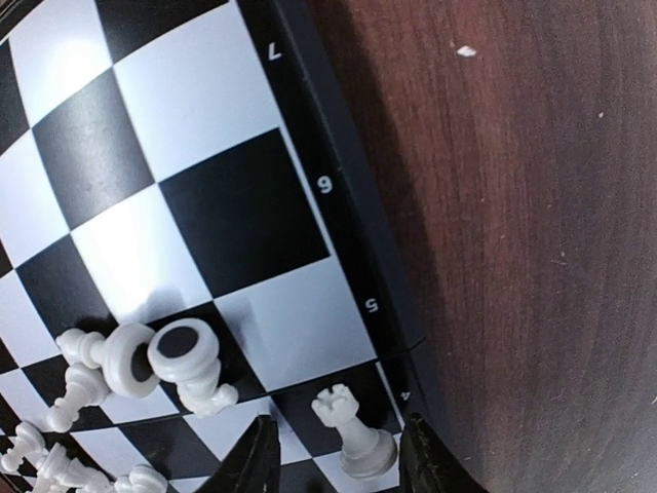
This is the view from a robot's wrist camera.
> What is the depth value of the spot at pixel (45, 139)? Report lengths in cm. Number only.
6.7
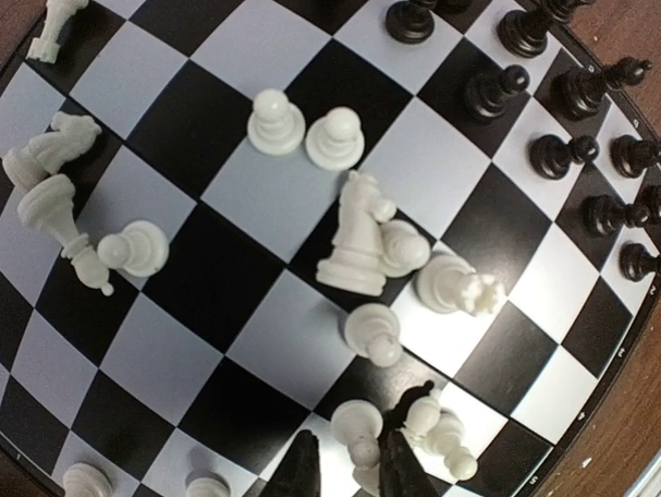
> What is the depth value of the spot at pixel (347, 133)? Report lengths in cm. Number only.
8.1
